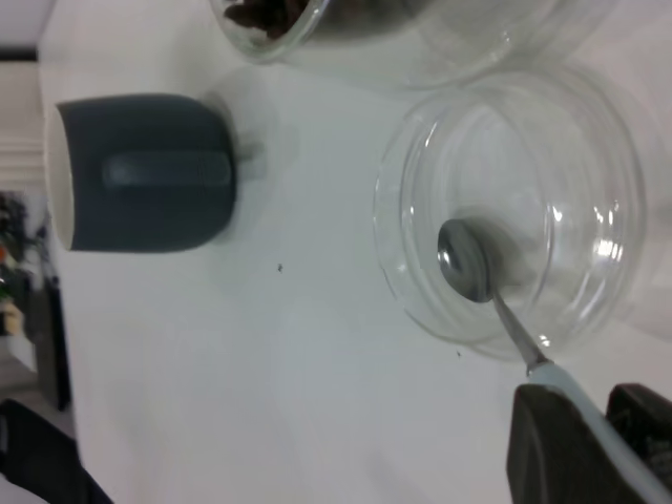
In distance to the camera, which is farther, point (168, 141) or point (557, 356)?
point (168, 141)

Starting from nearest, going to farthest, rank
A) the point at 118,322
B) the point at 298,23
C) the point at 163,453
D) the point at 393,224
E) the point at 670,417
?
the point at 670,417, the point at 298,23, the point at 393,224, the point at 163,453, the point at 118,322

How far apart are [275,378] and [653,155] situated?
0.780 ft

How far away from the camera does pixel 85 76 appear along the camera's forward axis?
0.644m

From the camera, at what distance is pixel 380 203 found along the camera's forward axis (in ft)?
0.820

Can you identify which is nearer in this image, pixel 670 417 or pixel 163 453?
pixel 670 417

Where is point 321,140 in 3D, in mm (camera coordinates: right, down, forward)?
(-4, -52, 281)

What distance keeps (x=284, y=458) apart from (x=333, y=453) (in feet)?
0.182

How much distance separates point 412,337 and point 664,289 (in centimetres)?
10.2

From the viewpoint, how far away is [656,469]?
0.357 ft

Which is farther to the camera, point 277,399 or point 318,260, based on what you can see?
point 277,399

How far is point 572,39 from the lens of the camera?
17.0 centimetres

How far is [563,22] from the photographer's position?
0.564 ft

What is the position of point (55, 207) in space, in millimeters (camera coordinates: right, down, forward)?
(-156, -29, 366)

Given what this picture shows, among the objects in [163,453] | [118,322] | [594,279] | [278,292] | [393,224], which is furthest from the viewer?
[118,322]

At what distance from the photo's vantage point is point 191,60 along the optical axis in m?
0.400

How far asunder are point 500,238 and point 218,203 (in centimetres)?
19.0

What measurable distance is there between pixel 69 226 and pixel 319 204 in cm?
14.0

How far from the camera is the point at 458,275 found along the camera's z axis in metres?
0.204

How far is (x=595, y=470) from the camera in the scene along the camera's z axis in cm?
9.2

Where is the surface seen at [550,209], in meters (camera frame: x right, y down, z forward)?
(0.062, -0.014, 0.182)

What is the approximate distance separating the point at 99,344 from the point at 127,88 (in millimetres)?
318

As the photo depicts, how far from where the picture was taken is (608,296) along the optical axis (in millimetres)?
170
